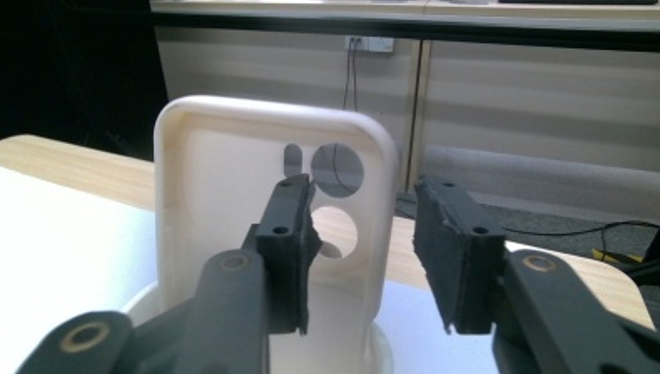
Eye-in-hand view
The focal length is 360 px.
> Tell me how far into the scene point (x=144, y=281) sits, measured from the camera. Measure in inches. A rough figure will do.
11 inches.
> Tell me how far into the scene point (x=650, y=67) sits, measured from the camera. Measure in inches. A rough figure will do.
40 inches.
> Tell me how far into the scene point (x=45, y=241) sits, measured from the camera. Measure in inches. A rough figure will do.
12 inches.
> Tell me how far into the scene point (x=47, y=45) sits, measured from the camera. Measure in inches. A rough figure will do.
51 inches.
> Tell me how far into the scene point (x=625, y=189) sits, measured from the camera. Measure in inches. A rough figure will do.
52 inches.
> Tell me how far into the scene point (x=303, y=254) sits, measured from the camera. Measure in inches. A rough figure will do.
3 inches.
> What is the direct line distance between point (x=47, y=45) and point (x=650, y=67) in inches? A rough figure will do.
77 inches.
